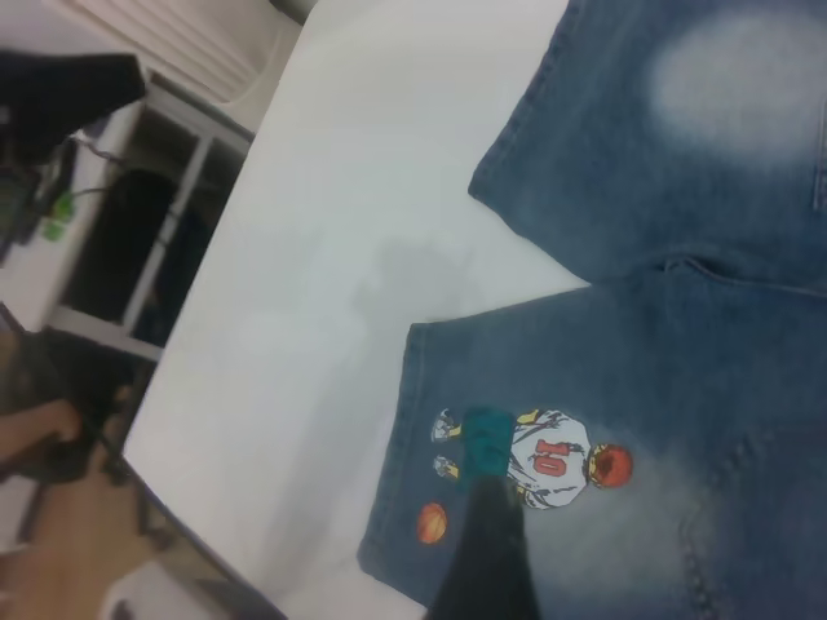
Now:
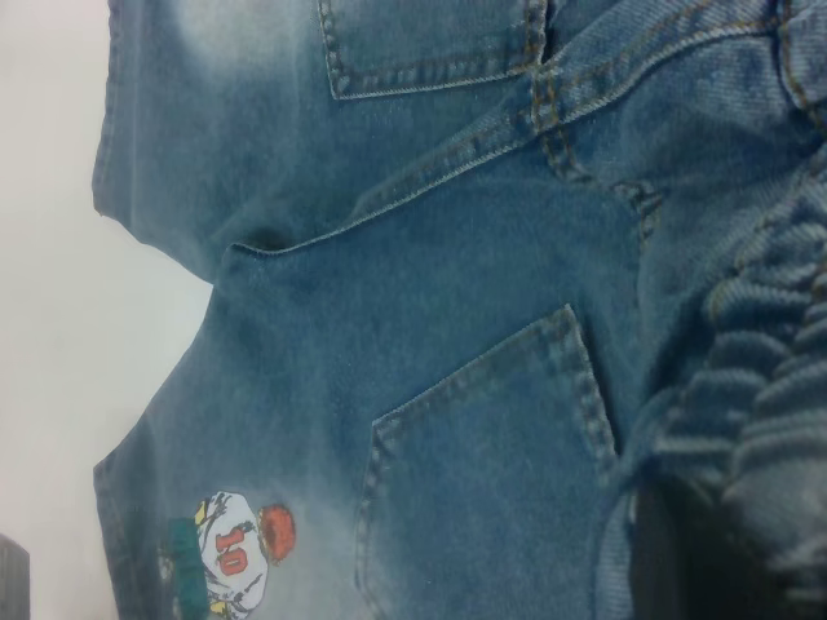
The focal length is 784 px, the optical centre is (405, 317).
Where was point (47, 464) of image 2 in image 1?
[306, 359]
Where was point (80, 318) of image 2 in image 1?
[410, 251]
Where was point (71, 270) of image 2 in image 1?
[412, 209]
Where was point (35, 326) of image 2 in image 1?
[335, 240]
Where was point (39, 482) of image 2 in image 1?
[287, 371]
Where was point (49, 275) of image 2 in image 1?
[376, 204]
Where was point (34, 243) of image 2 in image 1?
[362, 171]
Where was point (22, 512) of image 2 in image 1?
[247, 391]
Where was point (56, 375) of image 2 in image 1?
[352, 289]
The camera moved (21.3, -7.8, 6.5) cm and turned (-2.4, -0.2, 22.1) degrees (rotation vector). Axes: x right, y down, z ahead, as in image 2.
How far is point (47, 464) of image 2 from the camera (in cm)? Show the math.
In image 1: (306, 359)
Lens distortion: small
With the camera's turn undone = (306, 359) rotated by (2.4, 0.2, -22.1) degrees = (326, 360)
Parallax in x = 326 - 47 = 279 px
Pixels from centre = 326 - 405 = -79 px
Depth = (focal length * move right - pixels from centre * move ahead) / parallax = (784 * 21.3 - (-79) * 6.5) / 279 = (16699.2 - (-513.5)) / 279 = 17212.7 / 279 = 61.7 cm
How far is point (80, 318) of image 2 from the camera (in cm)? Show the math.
In image 1: (410, 251)
Lens distortion: small
With the camera's turn undone = (410, 251) rotated by (2.4, 0.2, -22.1) degrees = (381, 221)
Parallax in x = 381 - 80 = 301 px
Pixels from centre = 381 - 405 = -24 px
Depth = (focal length * move right - pixels from centre * move ahead) / parallax = (784 * 21.3 - (-24) * 6.5) / 301 = (16699.2 - (-156)) / 301 = 16855.2 / 301 = 56.0 cm
